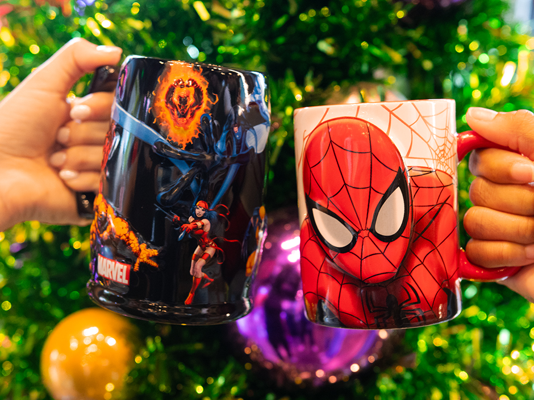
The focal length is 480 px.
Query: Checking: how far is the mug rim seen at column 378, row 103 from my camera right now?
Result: Around 0.262 meters.
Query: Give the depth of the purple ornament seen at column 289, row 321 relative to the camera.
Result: Around 0.344 meters.
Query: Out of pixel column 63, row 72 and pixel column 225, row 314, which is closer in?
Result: Pixel column 225, row 314.
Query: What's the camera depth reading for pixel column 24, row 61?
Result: Around 0.397 meters.
